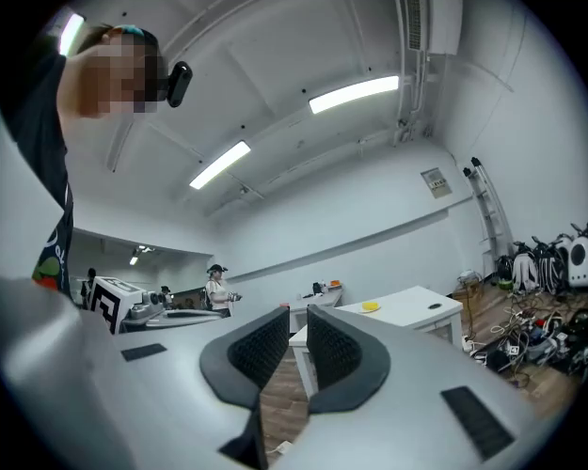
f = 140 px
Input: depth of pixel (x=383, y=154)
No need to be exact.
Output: about 230 cm
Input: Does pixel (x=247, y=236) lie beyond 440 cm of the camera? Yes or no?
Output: no
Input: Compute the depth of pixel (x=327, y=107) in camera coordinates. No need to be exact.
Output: about 135 cm
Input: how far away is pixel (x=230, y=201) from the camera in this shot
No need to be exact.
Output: about 308 cm
